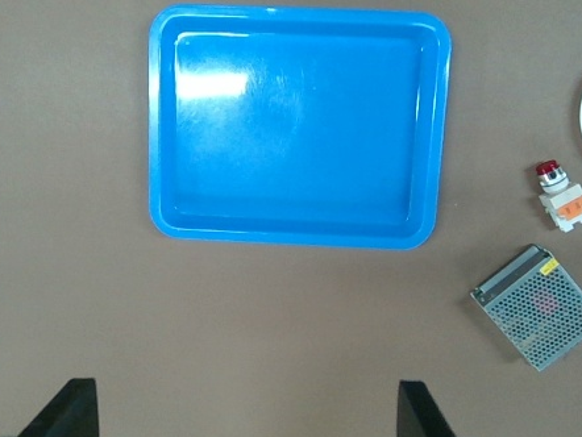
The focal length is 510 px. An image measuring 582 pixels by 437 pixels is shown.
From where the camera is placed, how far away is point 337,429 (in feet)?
2.222

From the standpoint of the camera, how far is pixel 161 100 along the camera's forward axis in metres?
0.575

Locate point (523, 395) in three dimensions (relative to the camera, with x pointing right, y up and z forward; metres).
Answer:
(0.301, -0.230, 0.665)

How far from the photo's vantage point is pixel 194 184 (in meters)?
0.617

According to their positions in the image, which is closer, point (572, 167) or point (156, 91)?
point (156, 91)

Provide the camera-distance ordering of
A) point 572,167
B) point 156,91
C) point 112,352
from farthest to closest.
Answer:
point 112,352 > point 572,167 > point 156,91

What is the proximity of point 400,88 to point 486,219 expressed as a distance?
189 mm

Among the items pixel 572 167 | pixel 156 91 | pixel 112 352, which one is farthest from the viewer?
pixel 112 352

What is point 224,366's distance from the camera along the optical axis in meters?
0.663

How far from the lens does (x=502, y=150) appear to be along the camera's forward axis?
0.607 m

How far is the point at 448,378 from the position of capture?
26.05 inches

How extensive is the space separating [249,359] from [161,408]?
0.139 metres

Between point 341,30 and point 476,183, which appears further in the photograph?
point 476,183

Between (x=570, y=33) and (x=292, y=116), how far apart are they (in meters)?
0.329

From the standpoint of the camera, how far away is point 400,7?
0.579 m

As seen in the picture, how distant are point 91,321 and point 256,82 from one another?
1.213 ft

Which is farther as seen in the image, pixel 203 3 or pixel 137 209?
pixel 137 209

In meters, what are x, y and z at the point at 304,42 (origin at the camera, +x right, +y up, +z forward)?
(0.015, 0.202, 0.586)

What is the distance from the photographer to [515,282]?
0.601m

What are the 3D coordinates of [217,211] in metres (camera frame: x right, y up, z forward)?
(-0.090, 0.009, 0.623)

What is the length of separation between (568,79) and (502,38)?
9.1 cm

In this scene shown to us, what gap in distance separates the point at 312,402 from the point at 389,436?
11.3cm

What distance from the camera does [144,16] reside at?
1.914 ft
